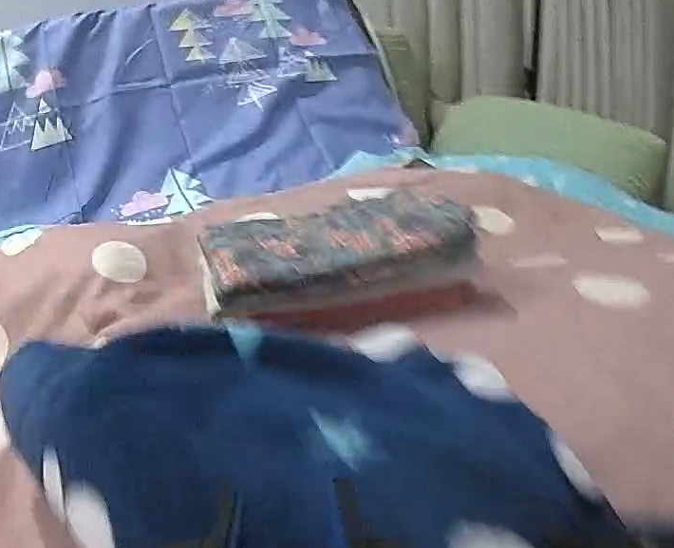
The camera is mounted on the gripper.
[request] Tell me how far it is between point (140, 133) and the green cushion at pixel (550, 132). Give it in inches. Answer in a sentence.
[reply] The 3D distance between point (140, 133) and the green cushion at pixel (550, 132) comes to 32.6 in.
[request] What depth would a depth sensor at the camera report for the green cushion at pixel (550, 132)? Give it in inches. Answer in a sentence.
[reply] In camera coordinates, the green cushion at pixel (550, 132) has a depth of 45.0 in.
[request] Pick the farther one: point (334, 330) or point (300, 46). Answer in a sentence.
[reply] Of point (334, 330) and point (300, 46), the one farther from the camera is point (300, 46).
